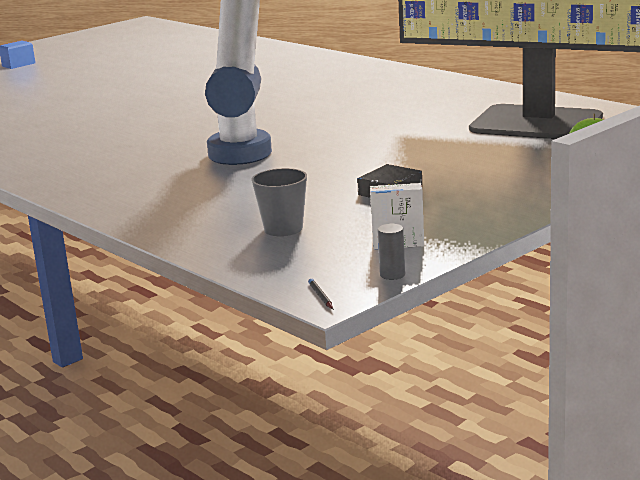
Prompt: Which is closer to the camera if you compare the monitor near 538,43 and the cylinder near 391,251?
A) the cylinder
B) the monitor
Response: A

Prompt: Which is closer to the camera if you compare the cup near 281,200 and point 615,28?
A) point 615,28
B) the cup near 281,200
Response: B

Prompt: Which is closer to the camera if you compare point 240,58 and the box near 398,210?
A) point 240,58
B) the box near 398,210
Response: B

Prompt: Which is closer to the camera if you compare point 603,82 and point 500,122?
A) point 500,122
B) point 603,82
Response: A

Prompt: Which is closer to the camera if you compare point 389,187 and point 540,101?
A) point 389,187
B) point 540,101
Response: A

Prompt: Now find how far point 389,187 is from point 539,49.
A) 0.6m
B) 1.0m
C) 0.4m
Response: A

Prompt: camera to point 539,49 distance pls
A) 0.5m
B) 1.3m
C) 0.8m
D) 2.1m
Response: D

